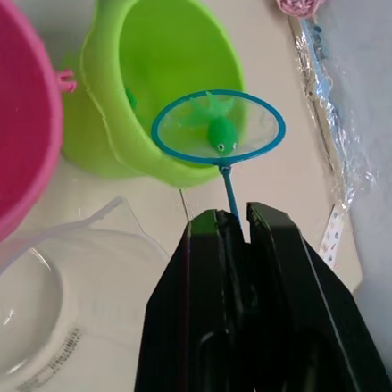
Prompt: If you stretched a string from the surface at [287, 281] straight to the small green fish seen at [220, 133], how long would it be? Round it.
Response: Roughly 5 inches

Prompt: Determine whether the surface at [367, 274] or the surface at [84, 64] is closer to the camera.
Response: The surface at [84, 64]

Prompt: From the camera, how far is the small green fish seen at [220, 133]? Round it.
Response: Roughly 7 inches

